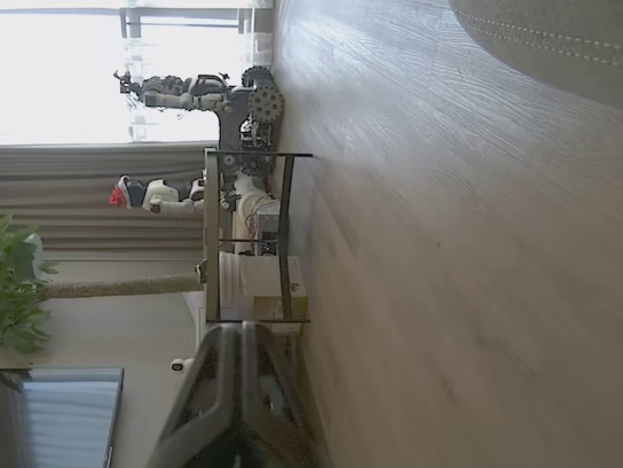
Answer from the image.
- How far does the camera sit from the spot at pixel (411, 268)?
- 53.8 inches.
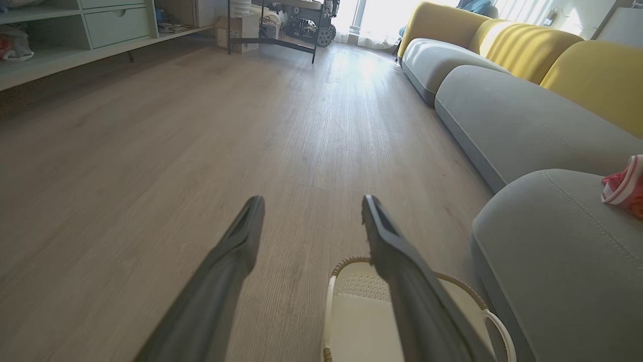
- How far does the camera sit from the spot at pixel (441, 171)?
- 42.7 inches.
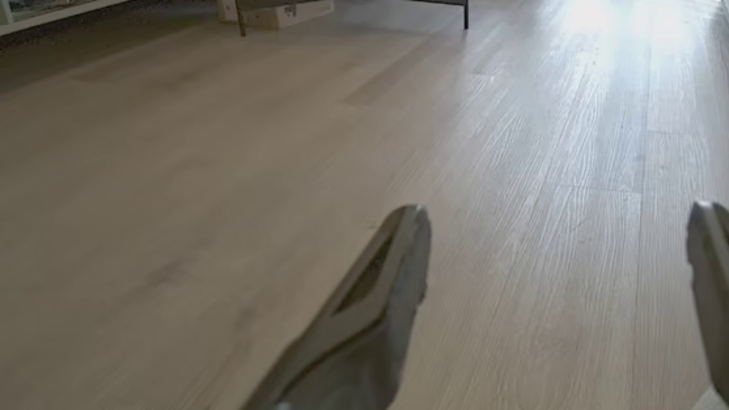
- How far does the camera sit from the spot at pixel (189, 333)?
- 35.3 inches.
